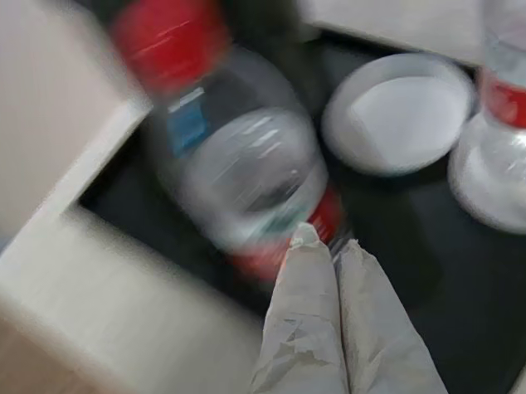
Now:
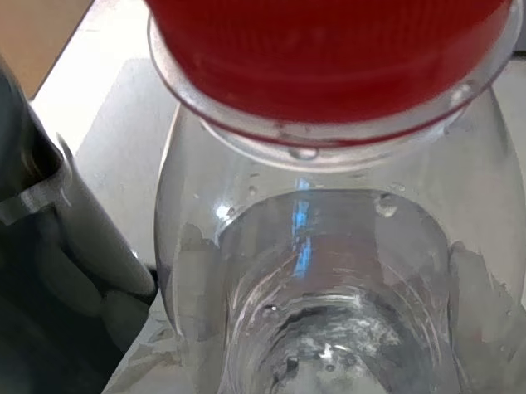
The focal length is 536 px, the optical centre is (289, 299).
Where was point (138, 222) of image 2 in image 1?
out of view
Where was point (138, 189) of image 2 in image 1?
out of view
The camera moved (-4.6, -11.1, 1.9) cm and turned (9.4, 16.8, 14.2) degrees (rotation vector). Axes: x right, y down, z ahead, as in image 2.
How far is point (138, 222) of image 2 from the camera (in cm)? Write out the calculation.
In image 1: out of view, so can't triangulate
Estimated depth ≈ 46.7 cm
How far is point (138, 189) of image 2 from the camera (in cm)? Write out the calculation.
In image 1: out of view, so can't triangulate
Estimated depth ≈ 48.6 cm
